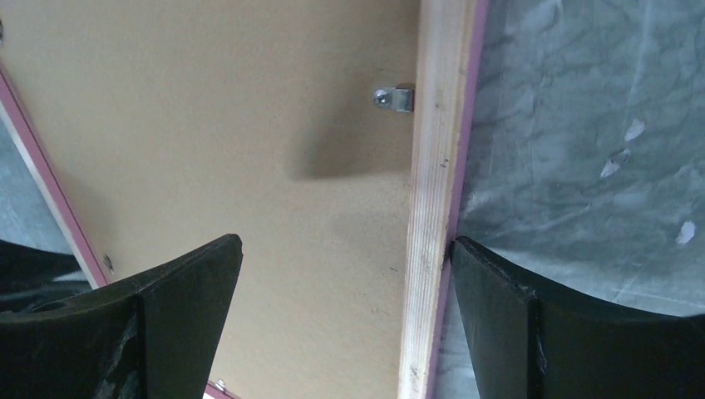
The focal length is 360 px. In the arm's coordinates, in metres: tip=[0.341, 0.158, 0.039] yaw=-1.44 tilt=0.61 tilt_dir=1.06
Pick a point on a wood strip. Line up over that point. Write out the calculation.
Wood strip: pixel (451, 28)
Going straight down, the gripper lands at: (372, 215)
Gap right in the picture ≈ 0.030 m
Gap up in the picture ≈ 0.081 m
Picture right, in the arm's axes = (cos(yaw), sin(yaw)) = (cos(-1.44), sin(-1.44)) = (0.130, -0.991)
Picture up, in the arm's axes = (-sin(yaw), cos(yaw)) = (0.991, 0.130)
Move = gap right × picture right + gap up × picture up = 0.030 × (0.130, -0.991) + 0.081 × (0.991, 0.130) = (0.084, -0.019) m
Target = tip + move = (0.341, 0.158) + (0.084, -0.019) = (0.425, 0.139) m
Length of the move = √(0.084² + (-0.019)²) = 0.086 m
Lined up before the move (within 0.02 m)? 0.086 ≥ 0.02, so no
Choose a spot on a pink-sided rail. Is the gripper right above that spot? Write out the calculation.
Pink-sided rail: pixel (13, 115)
Going straight down, the gripper lands at: (372, 215)
Gap right in the picture ≈ -0.308 m
Gap up in the picture ≈ 0.008 m
Picture right, in the arm's axes = (cos(yaw), sin(yaw)) = (cos(-1.44), sin(-1.44)) = (0.130, -0.991)
Picture up, in the arm's axes = (-sin(yaw), cos(yaw)) = (0.991, 0.130)
Move = gap right × picture right + gap up × picture up = -0.308 × (0.130, -0.991) + 0.008 × (0.991, 0.130) = (-0.032, 0.306) m
Target = tip + move = (0.341, 0.158) + (-0.032, 0.306) = (0.309, 0.464) m
Length of the move = √((-0.032)² + 0.306²) = 0.308 m
Lined up (within 0.02 m)? 0.308 ≥ 0.02, so no
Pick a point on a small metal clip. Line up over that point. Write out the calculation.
Small metal clip: pixel (392, 97)
Going straight down, the gripper lands at: (372, 215)
Gap right in the picture ≈ 0.008 m
Gap up in the picture ≈ 0.055 m
Picture right, in the arm's axes = (cos(yaw), sin(yaw)) = (cos(-1.44), sin(-1.44)) = (0.130, -0.991)
Picture up, in the arm's axes = (-sin(yaw), cos(yaw)) = (0.991, 0.130)
Move = gap right × picture right + gap up × picture up = 0.008 × (0.130, -0.991) + 0.055 × (0.991, 0.130) = (0.056, -0.001) m
Target = tip + move = (0.341, 0.158) + (0.056, -0.001) = (0.397, 0.157) m
Length of the move = √(0.056² + (-0.001)²) = 0.056 m
Lined up before the move (within 0.02 m)? 0.056 ≥ 0.02, so no
